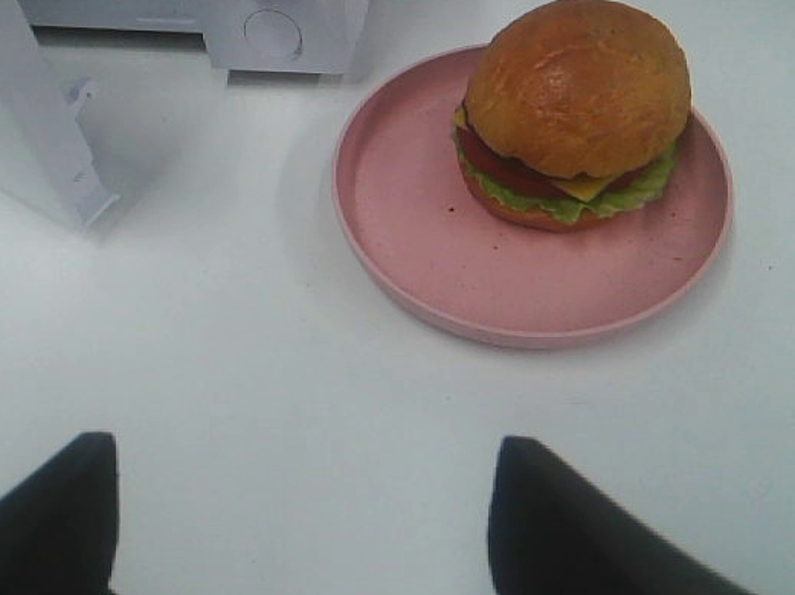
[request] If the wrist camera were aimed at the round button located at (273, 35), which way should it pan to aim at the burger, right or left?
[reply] right
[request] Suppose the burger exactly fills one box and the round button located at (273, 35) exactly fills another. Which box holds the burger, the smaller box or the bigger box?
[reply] the bigger box
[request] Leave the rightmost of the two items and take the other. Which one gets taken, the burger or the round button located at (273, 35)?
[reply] the round button
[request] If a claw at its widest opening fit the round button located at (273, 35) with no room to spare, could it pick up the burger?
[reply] no
